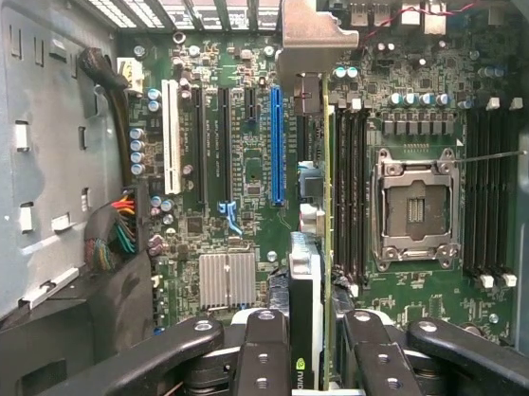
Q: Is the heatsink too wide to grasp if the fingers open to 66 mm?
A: No.
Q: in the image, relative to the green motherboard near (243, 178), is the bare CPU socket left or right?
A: right
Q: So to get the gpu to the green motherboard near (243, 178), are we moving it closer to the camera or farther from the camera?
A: farther
